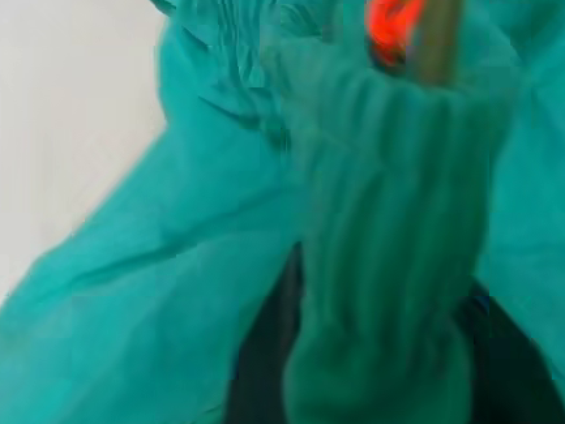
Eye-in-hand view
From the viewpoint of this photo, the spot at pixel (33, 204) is twenty centimetres away.
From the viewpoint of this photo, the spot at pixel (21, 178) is twenty-one centimetres away.
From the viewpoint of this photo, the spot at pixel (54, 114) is twenty-one centimetres away.
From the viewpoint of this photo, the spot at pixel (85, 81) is twenty-one centimetres away.
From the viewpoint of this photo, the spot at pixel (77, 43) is twenty-two centimetres away.
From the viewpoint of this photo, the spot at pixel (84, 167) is twenty centimetres away.
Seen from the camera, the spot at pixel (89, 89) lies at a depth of twenty-one centimetres.
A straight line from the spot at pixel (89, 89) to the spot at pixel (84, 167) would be three centimetres long.
